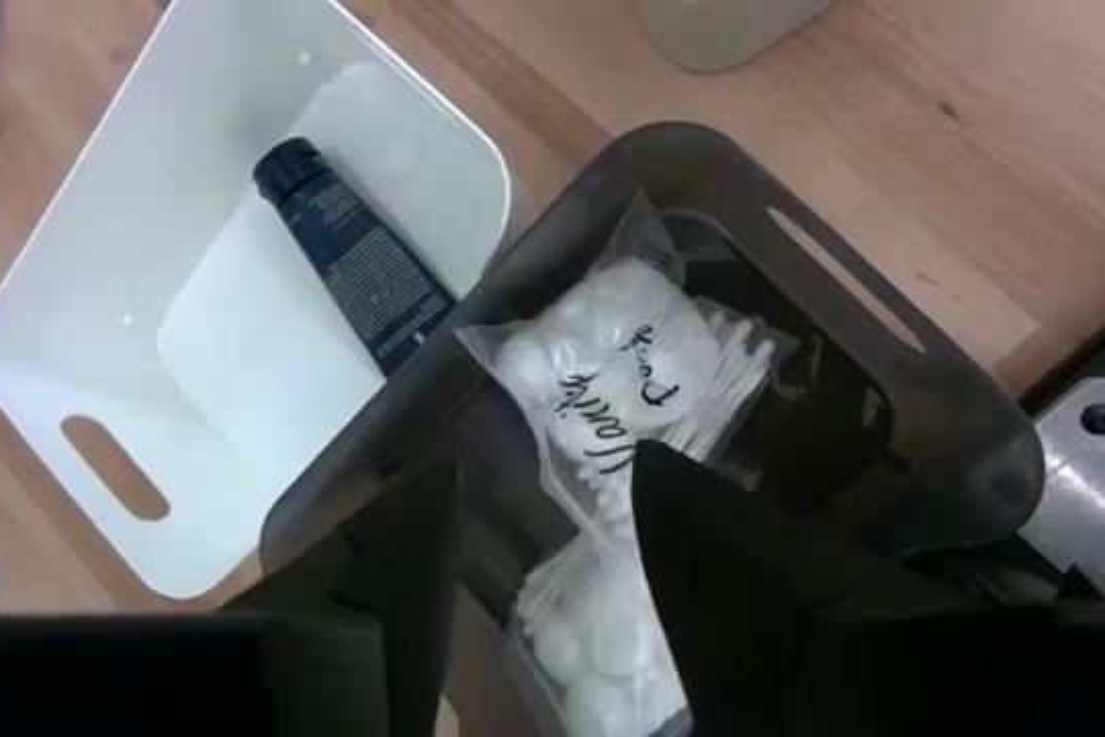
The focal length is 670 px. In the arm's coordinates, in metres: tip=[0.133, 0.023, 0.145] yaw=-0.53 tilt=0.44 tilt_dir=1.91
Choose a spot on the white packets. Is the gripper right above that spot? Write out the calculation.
White packets: pixel (635, 389)
Spot straight below the gripper: (636, 406)
Gap right in the picture ≈ 0.000 m
Gap up in the picture ≈ 0.004 m
Picture right, in the arm's axes = (cos(yaw), sin(yaw)) = (cos(-0.53), sin(-0.53)) = (0.863, -0.506)
Picture up, in the arm's axes = (-sin(yaw), cos(yaw)) = (0.506, 0.863)
Move = gap right × picture right + gap up × picture up = 0.000 × (0.863, -0.506) + 0.004 × (0.506, 0.863) = (0.002, 0.003) m
New position = tip + move = (0.133, 0.023) + (0.002, 0.003) = (0.135, 0.026) m
Length of the move = √(0.002² + 0.003²) = 0.004 m
Lined up (within 0.02 m)? 0.004 < 0.02, so yes
